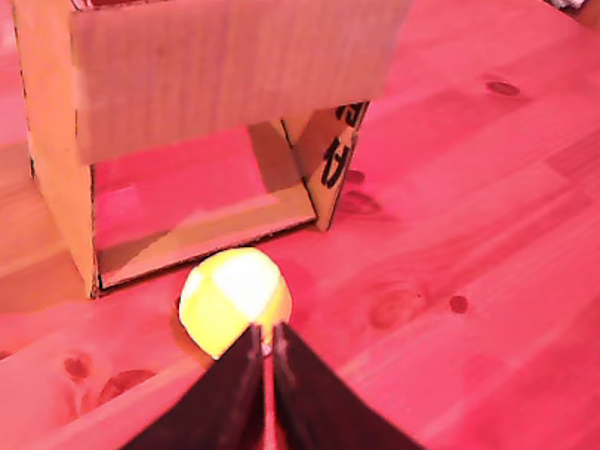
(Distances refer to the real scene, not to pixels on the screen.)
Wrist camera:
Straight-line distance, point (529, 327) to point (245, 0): 24.7cm.
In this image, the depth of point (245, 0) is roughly 25.2cm.
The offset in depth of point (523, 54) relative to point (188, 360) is 25.1cm.
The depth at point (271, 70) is 28.3cm.
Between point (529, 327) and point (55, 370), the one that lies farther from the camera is point (529, 327).
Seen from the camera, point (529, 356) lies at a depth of 37.6cm.
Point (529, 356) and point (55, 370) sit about 24.7cm from each other.
